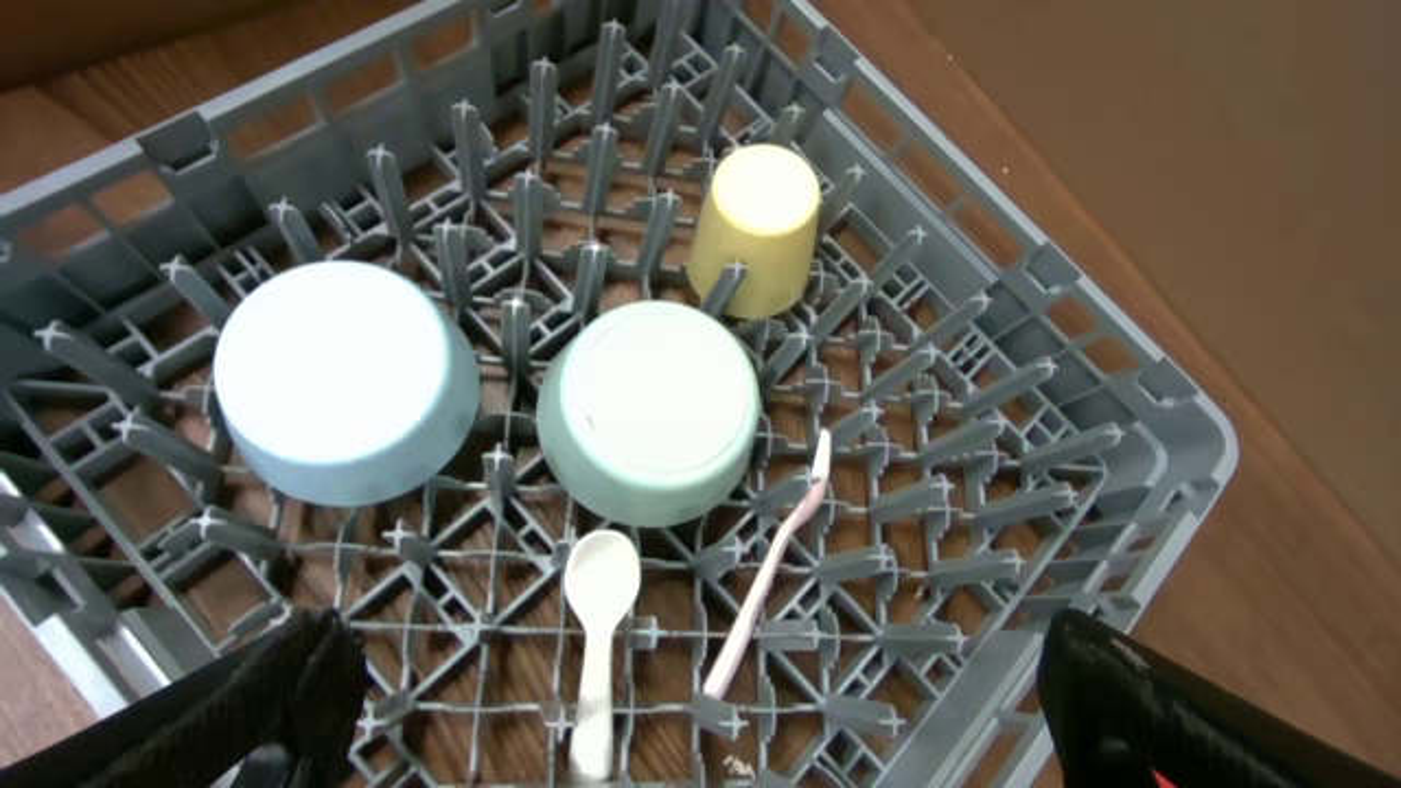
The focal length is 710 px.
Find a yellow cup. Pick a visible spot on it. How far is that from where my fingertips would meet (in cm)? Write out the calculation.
Where the fingertips would meet: pixel (696, 646), depth ≈ 9.5 cm
Yellow cup: pixel (758, 219), depth ≈ 37.0 cm
Forward = object depth - fingertip depth = 37.0 - 9.5 = 27.5 cm
Right of the fingertips ≈ 2.9 cm
Down from the fingertips ≈ -12.5 cm
Total distance = sqrt(forward^2 + right^2 + down^2) = sqrt(27.5^2 + 2.9^2 + (-12.5)^2) = 30.3 cm
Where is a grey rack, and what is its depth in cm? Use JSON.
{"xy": [1095, 329], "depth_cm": 42.9}
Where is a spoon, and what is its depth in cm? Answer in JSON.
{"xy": [600, 635], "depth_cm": 36.0}
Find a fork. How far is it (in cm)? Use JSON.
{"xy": [758, 596], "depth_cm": 37.8}
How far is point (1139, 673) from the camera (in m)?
0.075
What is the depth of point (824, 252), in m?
0.493
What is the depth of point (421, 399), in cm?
32.4
